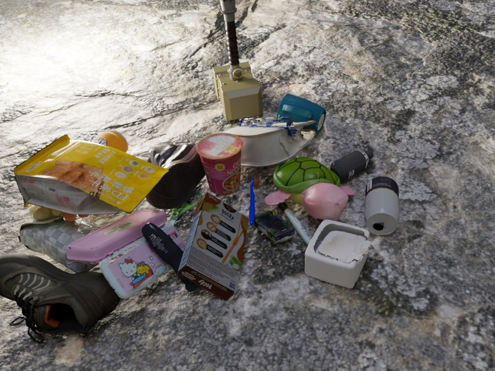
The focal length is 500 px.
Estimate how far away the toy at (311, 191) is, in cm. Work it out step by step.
Edges: (274, 171), (353, 194)
Physical span ~ 16.8 cm
Span in the image = sqrt((353 - 274)**2 + (194 - 171)**2) = 82 px
Distance from the camera = focal length * physical span / span in the image = 500 * 16.8 / 82 = 102.4 cm
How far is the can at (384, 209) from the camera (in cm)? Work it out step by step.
Edges: (381, 176), (381, 235)
Physical span ~ 11.4 cm
Span in the image = 235 - 176 = 59 px
Distance from the camera = focal length * physical span / span in the image = 500 * 11.4 / 59 = 96.6 cm
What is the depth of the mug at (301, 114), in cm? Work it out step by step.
Edges: (279, 103), (324, 122)
Physical span ~ 11.7 cm
Span in the image = sqrt((324 - 279)**2 + (122 - 103)**2) = 49 px
Distance from the camera = focal length * physical span / span in the image = 500 * 11.7 / 49 = 119.4 cm
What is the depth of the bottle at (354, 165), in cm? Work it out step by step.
Edges: (335, 174), (372, 151)
Physical span ~ 9.5 cm
Span in the image = sqrt((372 - 335)**2 + (174 - 151)**2) = 44 px
Distance from the camera = focal length * physical span / span in the image = 500 * 9.5 / 44 = 108.0 cm
